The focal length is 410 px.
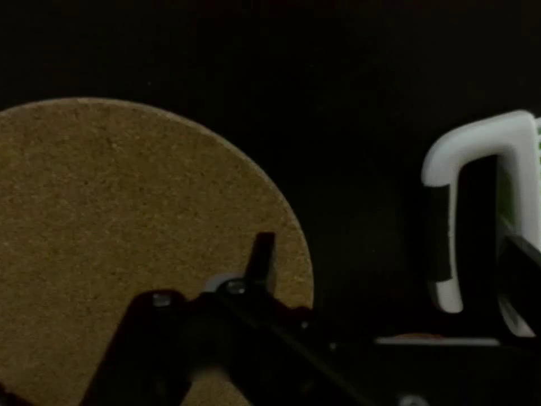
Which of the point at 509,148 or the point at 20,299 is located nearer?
the point at 509,148

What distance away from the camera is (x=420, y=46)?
173 mm

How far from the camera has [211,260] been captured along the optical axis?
0.19m

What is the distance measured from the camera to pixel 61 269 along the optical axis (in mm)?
191

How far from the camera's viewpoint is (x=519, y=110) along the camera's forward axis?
183 mm

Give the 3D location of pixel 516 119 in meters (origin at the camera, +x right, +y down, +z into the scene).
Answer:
(0.100, -0.034, 0.160)

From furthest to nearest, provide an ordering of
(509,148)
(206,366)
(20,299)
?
(20,299)
(509,148)
(206,366)

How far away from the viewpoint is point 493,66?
177 millimetres

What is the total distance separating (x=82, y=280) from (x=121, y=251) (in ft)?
0.07

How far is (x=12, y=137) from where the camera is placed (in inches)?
6.84

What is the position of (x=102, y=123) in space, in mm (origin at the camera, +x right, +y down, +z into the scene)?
(-67, -32, 173)

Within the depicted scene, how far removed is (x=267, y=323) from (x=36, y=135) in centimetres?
13.4

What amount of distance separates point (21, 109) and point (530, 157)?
0.20 meters

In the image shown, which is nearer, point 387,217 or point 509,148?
point 509,148

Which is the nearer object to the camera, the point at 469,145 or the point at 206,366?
the point at 206,366

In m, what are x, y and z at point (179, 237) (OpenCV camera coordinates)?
(-0.040, 0.015, 0.189)

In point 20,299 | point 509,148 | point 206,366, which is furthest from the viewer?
point 20,299

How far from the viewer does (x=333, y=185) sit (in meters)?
0.19

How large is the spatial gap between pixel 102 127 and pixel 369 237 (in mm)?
128

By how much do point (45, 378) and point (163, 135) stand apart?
13.2 centimetres

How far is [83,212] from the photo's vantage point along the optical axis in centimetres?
18.4

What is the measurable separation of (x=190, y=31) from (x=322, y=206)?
93 mm

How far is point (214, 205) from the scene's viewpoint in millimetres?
185
